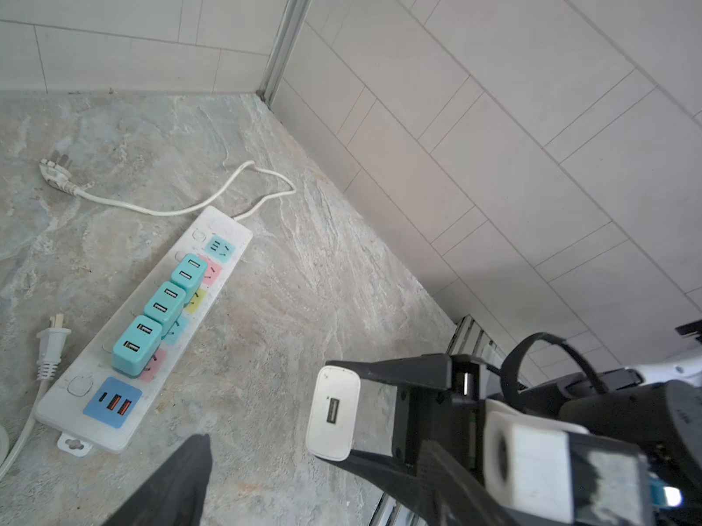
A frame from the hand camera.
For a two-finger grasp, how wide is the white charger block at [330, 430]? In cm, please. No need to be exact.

Approximately 3 cm.

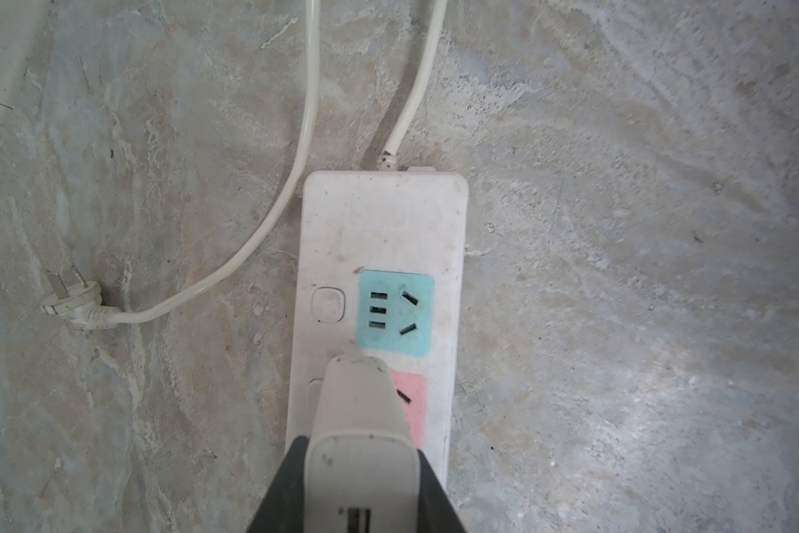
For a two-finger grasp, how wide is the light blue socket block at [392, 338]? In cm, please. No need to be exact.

Approximately 3 cm.

